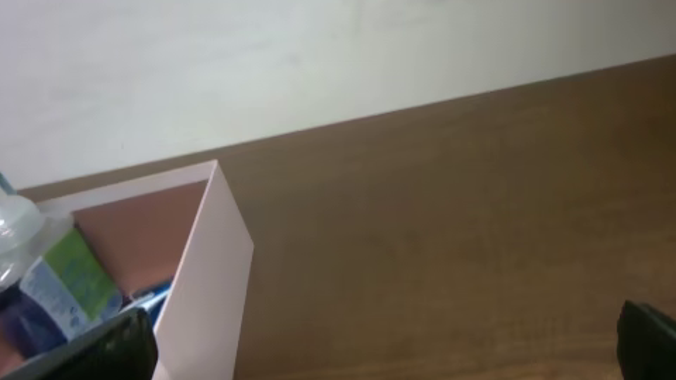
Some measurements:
The distance between the lens and pixel (49, 151) is 67.0 cm.
Along the camera's viewing axis, pixel (227, 49) is 58.7 cm out.
The estimated distance from pixel (54, 235) to pixel (675, 248) is 43.1 cm.
A string stretched from pixel (10, 220) to pixel (49, 151) would measure 41.9 cm.
From where the picture was taken, pixel (10, 220) is about 30.7 cm away.
